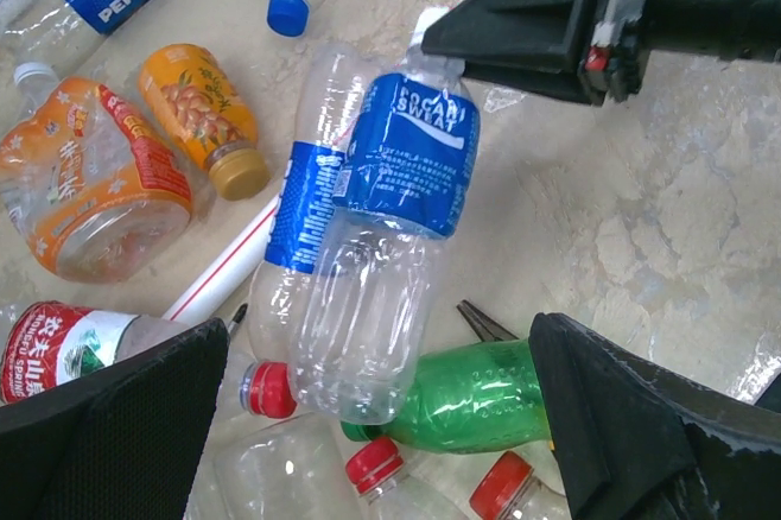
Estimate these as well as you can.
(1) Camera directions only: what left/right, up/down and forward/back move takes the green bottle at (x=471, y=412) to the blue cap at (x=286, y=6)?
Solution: left 12.7cm, up 26.8cm, forward 10.7cm
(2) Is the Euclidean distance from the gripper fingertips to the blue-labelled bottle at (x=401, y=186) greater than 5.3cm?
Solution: yes
